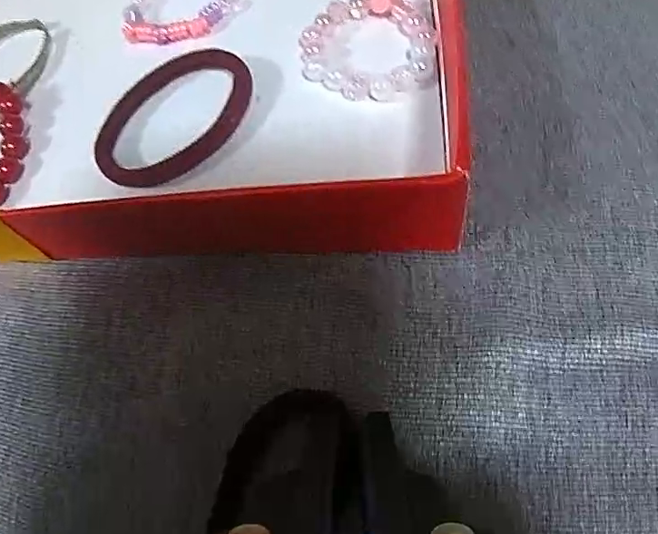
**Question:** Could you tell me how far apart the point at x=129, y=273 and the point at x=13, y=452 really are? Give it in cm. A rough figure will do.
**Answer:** 6

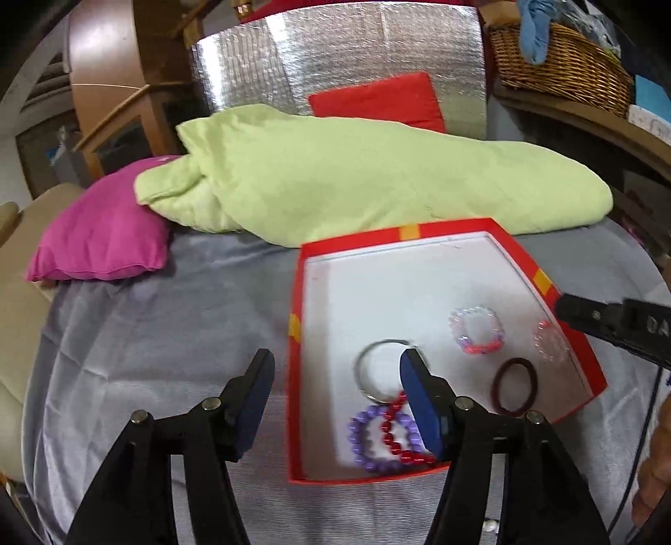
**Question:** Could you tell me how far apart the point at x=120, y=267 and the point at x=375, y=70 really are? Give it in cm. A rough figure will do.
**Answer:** 89

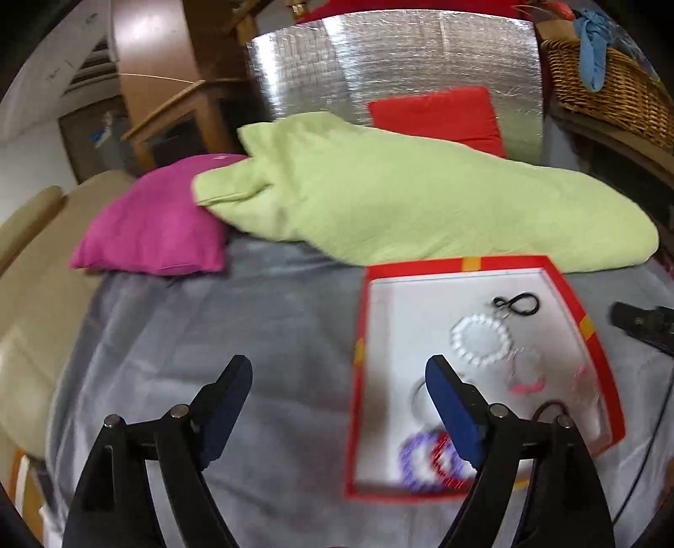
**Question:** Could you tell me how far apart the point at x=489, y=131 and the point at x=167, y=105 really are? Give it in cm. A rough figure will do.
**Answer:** 102

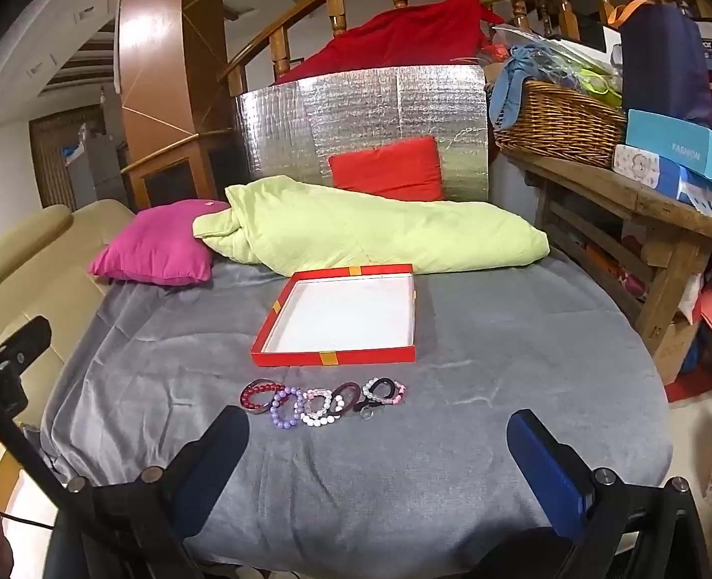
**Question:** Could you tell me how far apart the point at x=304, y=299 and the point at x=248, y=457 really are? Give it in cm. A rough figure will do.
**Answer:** 36

